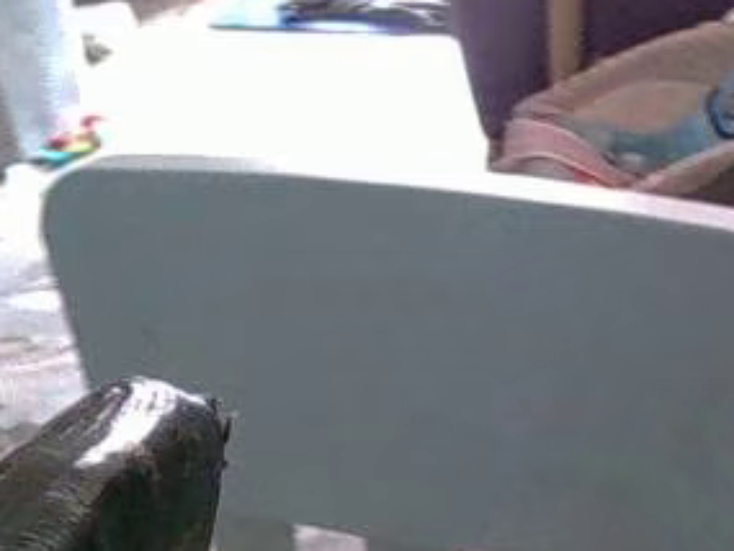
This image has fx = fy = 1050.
Query: How far is the point at 665,178 from me, looking through this camera (metres)?
Result: 1.242 metres
Query: Work out how far the point at 665,178 is from the point at 191,451. Answer in metres.
Result: 1.213 metres
Query: camera to the point at 400,312 distance pls
Answer in metres.
Result: 0.490 metres
Query: How far is the point at 400,312 to the point at 655,212 (metres)?
Result: 0.126 metres
Query: whats closer to the camera the point at 191,451 or the point at 655,212
Result: The point at 191,451
Query: How far away does the point at 655,516 sit from the point where this was shot (metres)?
Result: 0.477 metres
Query: Give the depth of the point at 408,529 relative to the camera. Answer in metres.
Result: 0.536 metres
Query: I need to know: is the point at 650,534 over 0.3 metres from the camera? Answer yes or no.
Result: Yes
